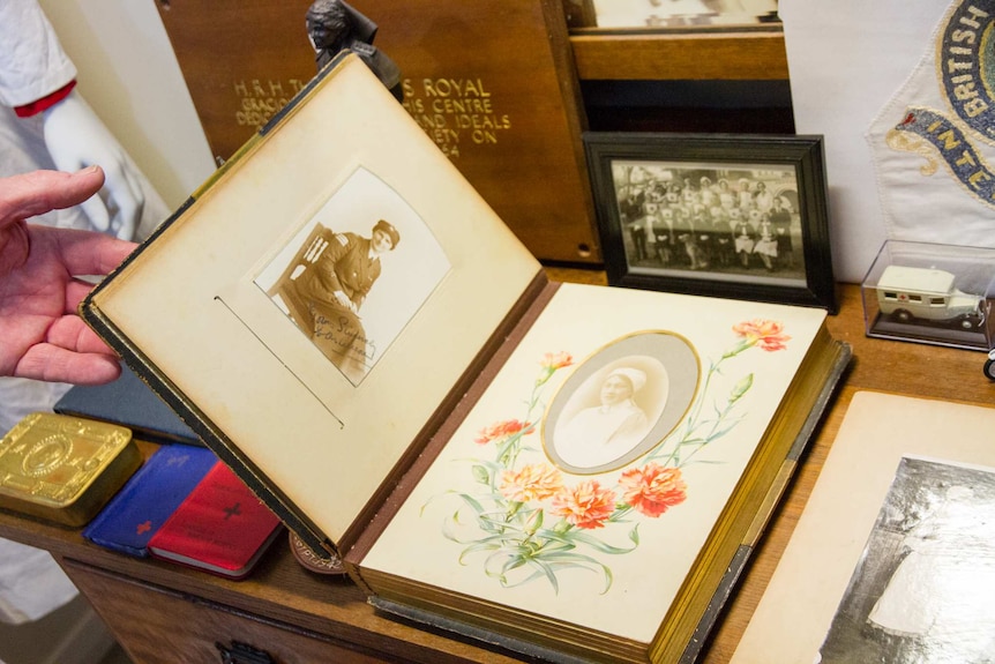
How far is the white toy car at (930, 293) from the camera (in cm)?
91.6
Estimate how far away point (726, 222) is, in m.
0.985
